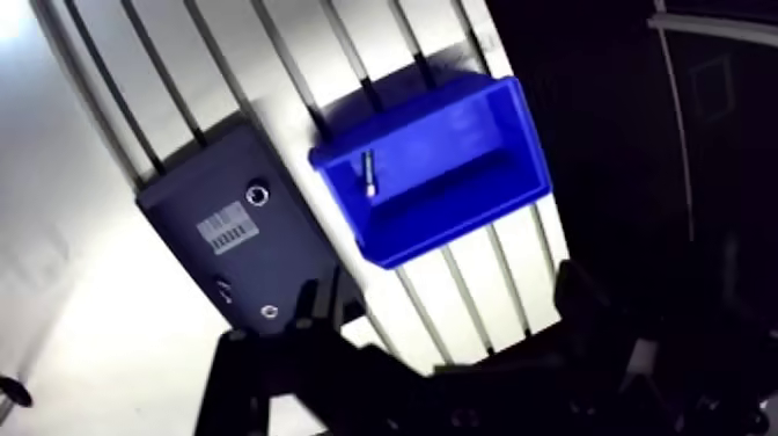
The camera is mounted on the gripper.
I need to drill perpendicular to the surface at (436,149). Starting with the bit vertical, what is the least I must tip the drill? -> 2 deg
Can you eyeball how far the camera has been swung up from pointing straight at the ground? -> 25 deg
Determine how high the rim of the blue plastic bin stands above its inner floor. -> 7.1 cm
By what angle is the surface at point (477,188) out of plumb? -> 8 deg
